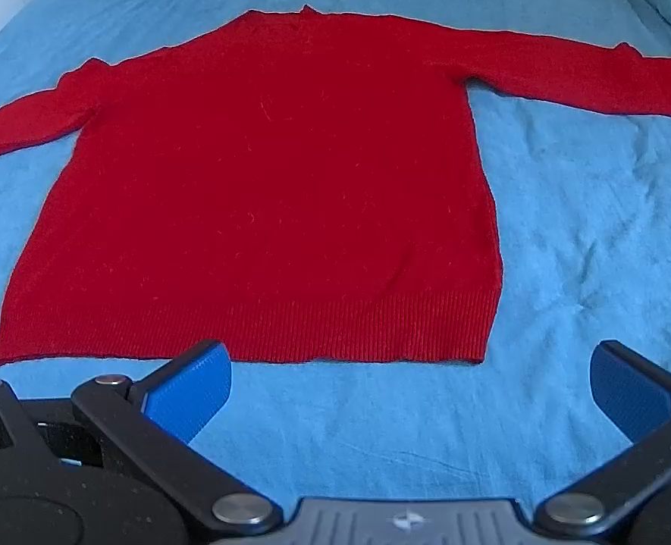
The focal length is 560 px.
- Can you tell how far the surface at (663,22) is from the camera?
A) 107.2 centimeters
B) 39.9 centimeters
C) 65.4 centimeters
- C
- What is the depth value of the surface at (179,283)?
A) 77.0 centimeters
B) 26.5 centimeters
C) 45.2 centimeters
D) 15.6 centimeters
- C
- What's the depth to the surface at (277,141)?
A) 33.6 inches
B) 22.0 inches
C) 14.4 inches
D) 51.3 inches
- B
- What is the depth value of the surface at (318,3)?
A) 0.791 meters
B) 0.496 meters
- A
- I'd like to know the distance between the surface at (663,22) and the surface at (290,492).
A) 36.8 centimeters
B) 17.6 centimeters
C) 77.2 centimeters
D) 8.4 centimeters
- C
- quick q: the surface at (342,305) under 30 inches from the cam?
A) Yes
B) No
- A
